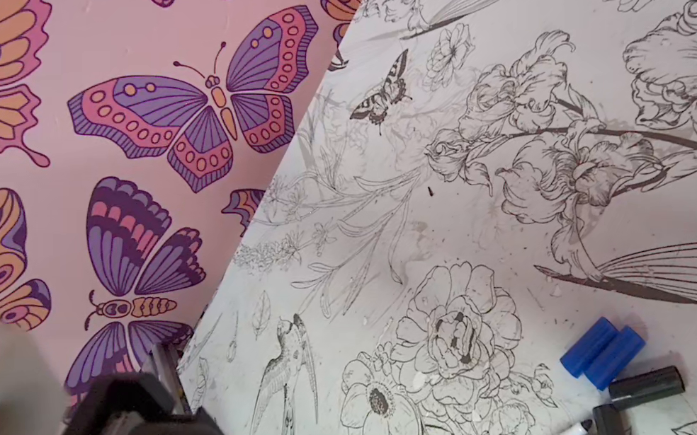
Query: Say whether the point at (459, 300) sits closer to the lens than the point at (25, 117) does.
Result: yes
Query: distance camera the point at (562, 51)
Result: 33.8 cm
Query: How far back from the lens is the point at (379, 78)?
Result: 51.5 cm
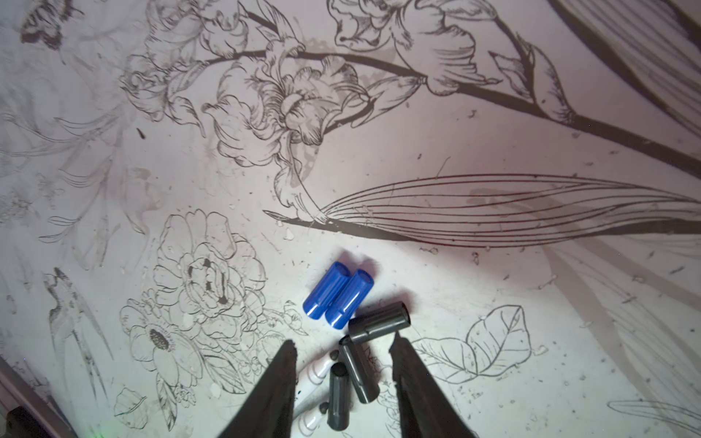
Query: Say whether the point at (424, 342) sits closer to the lens than the point at (54, 266) does.
Result: yes
Query: distance camera the point at (505, 267)
Result: 12.5 cm
Query: How far back from the lens is the point at (148, 402)?
Result: 22.9 cm
